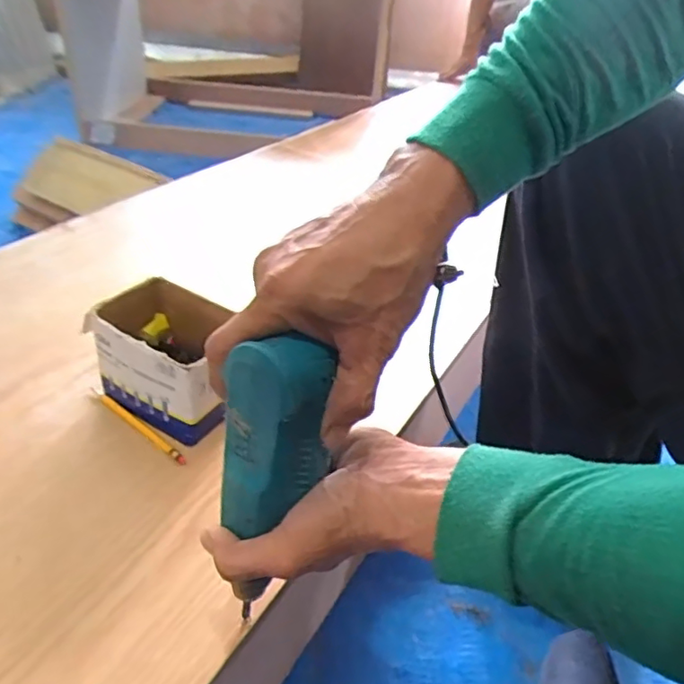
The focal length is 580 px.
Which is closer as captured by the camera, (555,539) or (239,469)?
(555,539)

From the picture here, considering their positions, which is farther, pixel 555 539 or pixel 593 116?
pixel 593 116

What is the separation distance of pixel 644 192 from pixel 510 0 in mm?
1993

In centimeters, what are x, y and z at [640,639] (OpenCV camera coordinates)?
(12.3, 12.2, 23.9)

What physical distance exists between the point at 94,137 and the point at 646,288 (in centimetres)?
163.6

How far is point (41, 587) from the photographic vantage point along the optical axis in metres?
0.448

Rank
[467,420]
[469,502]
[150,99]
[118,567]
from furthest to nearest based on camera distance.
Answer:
[150,99]
[467,420]
[118,567]
[469,502]

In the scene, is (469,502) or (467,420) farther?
(467,420)

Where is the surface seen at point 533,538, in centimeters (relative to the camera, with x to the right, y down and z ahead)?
(8.9, 9.1, 27.1)

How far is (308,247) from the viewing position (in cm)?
31.5

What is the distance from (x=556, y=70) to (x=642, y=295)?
0.214 m

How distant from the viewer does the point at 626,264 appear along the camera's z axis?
45.1 cm

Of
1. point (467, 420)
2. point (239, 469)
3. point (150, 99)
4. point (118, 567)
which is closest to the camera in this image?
point (239, 469)

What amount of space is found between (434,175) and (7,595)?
17.13 inches

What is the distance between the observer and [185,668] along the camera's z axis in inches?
16.24

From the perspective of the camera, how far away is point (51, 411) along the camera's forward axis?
1.915ft

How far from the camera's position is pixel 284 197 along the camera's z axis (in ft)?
4.161

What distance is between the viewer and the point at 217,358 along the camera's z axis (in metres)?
0.316

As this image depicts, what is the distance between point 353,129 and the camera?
1456 millimetres

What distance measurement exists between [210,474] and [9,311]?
0.356 metres

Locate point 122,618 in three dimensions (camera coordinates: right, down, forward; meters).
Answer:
(-0.165, 0.207, 0.436)

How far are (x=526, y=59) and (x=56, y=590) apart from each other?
0.487m

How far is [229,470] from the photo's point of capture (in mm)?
343
